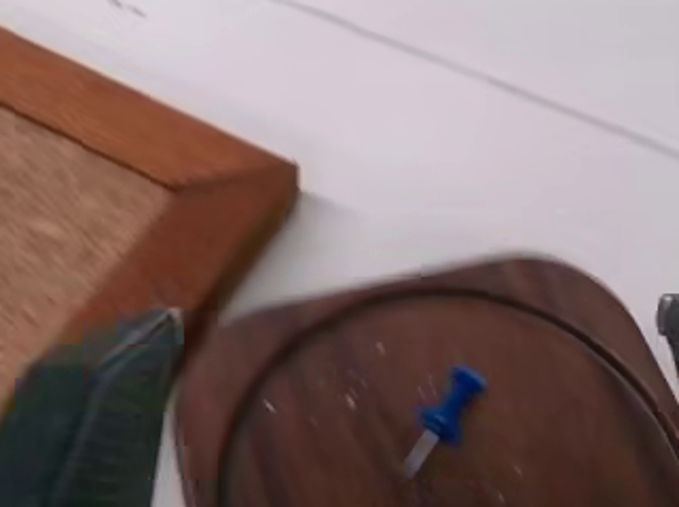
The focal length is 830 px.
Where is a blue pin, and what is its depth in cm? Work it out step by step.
Position in the image: (441, 421)
Edge pixels: (417, 473), (468, 368)
Apparent size = √((468 − 417)² + (473 − 368)²) = 117 px
Actual size ≈ 2.1 cm
Depth = focal length × actual size / apparent size = 830 × 2.1 / 117 = 14.9 cm
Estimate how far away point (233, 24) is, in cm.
21.8
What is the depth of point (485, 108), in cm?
20.9
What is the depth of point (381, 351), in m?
0.156
